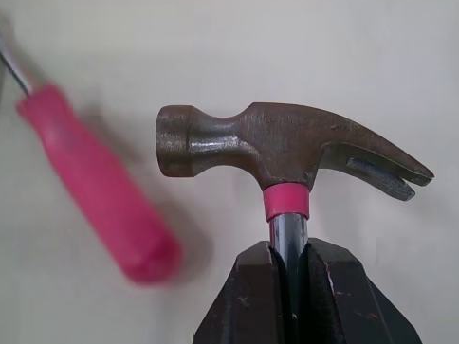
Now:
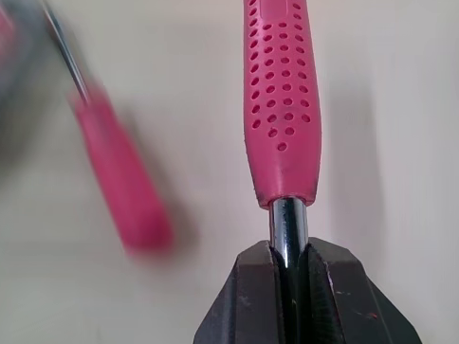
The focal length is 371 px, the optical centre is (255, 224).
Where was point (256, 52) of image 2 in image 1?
moved
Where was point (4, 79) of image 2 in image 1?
out of view
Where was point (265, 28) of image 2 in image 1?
out of view
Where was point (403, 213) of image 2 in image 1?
[443, 135]
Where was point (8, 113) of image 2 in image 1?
out of view
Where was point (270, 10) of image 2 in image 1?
out of view
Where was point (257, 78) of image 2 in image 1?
moved
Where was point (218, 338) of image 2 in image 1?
on the gripper
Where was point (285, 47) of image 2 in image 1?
out of view
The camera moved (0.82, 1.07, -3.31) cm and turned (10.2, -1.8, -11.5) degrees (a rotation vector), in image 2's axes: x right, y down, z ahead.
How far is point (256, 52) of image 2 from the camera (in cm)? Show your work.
Match in image 1: it moved, so can't triangulate
Estimated depth: about 11.3 cm
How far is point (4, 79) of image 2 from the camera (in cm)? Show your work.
Match in image 1: out of view, so can't triangulate
Estimated depth: about 17.5 cm
